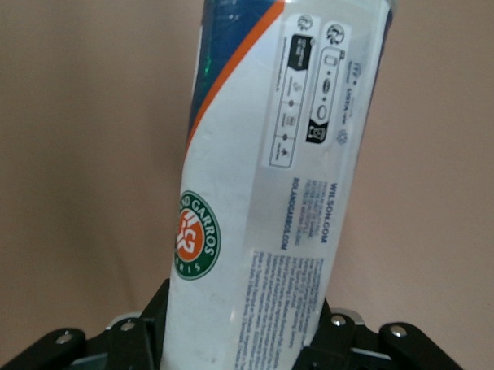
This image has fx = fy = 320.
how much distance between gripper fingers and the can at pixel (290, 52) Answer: about 4.8 in
